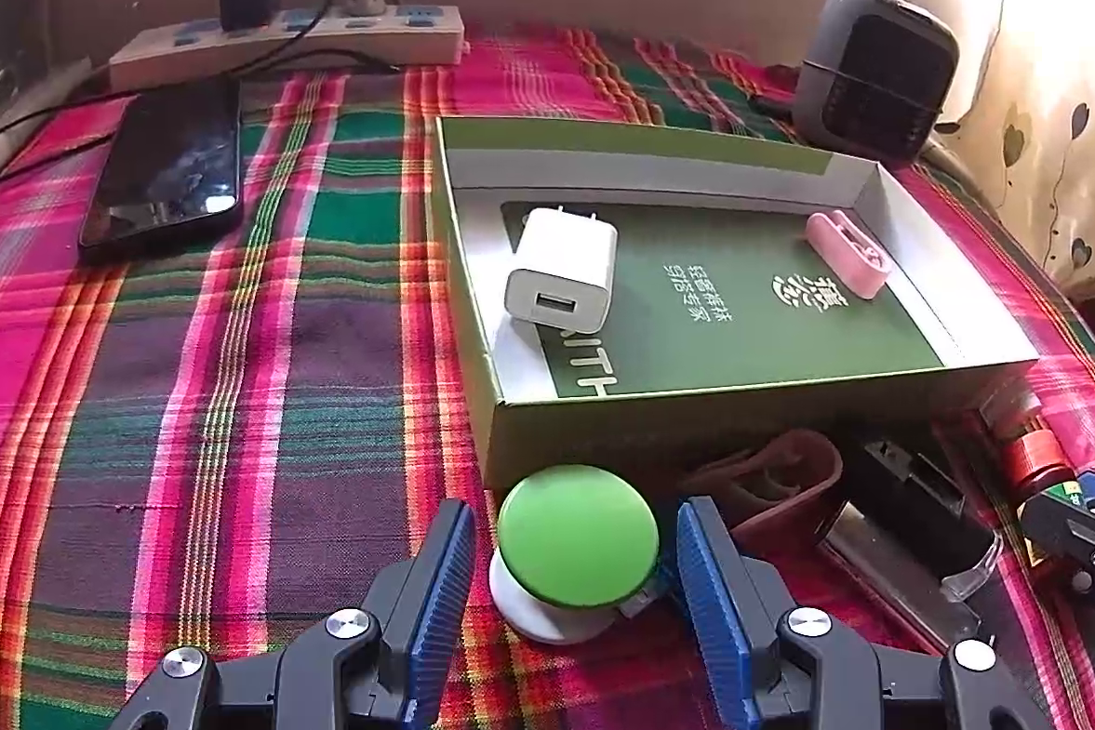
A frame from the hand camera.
**Question:** How wide must the gripper open to fit around the white USB charger at [560, 279]?
**Answer:** Approximately 0.03 metres.

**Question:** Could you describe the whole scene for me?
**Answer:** A bright plaid cloth in pink, green, purple and orange is spread out with an open green and white box on it, holding a white USB charger and a small pink item. A gripper with blue pads reaches toward a round green-topped object in front of the box, with a dark red clip and some black items lying to its right. Farther back are a dark phone on the left, a white power strip with cables, and a grey and black device near a patterned curtain on the right.

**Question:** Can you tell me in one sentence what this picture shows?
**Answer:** A gripper with blue-padded jaws is positioned around a round green-topped object on a colorful plaid cloth, in front of an open green box holding a white USB charger and a pink clip-like item.

